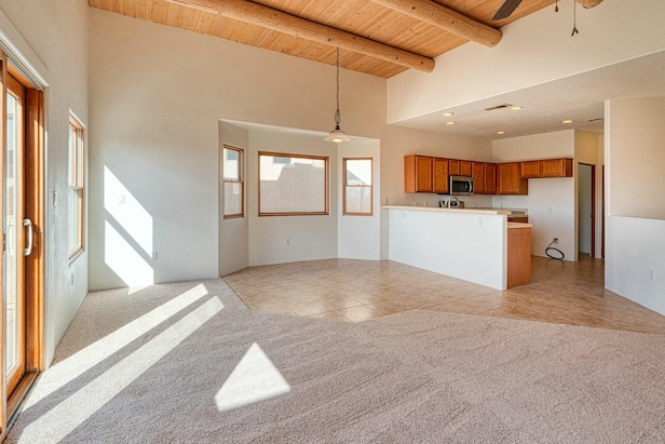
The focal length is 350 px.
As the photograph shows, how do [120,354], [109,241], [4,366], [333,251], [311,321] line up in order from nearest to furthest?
[4,366]
[120,354]
[311,321]
[109,241]
[333,251]

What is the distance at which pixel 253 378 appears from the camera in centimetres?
235

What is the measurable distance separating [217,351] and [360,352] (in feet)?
3.75

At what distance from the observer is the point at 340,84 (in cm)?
635

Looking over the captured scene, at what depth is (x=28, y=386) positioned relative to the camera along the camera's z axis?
87.3 inches

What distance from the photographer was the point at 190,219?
505 cm

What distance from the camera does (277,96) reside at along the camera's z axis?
225 inches

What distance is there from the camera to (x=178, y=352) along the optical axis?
276cm

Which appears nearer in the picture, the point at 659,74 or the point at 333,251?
the point at 659,74

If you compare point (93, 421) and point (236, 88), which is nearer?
point (93, 421)

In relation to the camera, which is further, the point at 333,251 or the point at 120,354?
the point at 333,251

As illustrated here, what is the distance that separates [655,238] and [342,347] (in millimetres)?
3860

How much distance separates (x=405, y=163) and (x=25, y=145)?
5.96 metres

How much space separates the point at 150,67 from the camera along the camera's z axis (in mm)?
4735

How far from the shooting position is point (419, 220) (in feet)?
20.5

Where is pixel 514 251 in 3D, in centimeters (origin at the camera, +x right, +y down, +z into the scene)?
(259, 42, 490)

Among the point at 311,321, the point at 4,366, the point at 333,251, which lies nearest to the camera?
the point at 4,366

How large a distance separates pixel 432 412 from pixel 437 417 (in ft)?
0.16

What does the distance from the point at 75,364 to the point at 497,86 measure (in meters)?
5.47

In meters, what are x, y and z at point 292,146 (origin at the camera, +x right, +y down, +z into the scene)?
(-0.77, -1.44, 6.58)

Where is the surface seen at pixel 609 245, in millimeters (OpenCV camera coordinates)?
(3822, 329, 4739)

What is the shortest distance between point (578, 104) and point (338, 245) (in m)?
4.67

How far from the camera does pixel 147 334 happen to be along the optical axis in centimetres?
314
